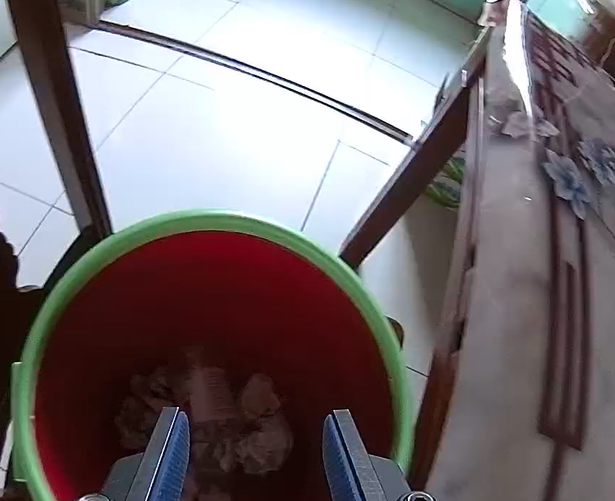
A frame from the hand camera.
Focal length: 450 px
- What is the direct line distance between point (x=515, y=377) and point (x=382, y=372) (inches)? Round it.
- Straight line: 4 inches.
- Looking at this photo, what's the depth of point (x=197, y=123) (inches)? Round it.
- I'd estimate 48 inches.
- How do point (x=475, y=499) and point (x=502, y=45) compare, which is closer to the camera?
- I'd say point (x=475, y=499).
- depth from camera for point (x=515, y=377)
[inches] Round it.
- It's 9 inches away.
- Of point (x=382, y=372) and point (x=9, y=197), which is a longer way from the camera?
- I think point (x=9, y=197).
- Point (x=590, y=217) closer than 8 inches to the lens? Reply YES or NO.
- NO
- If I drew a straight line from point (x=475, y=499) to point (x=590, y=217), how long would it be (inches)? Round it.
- Approximately 10 inches.
